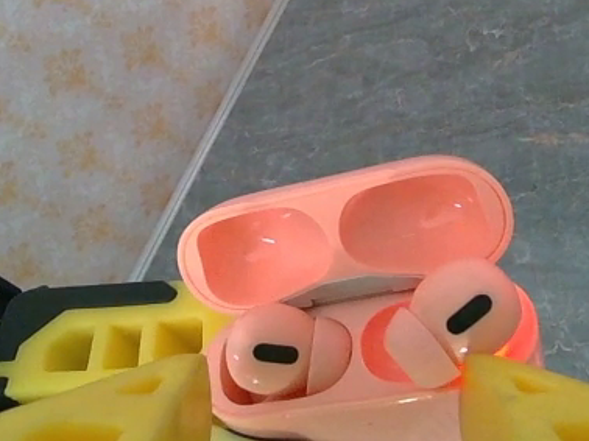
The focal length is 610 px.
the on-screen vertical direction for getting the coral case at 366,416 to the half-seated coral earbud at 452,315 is up
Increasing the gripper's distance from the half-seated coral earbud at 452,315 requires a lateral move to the left.
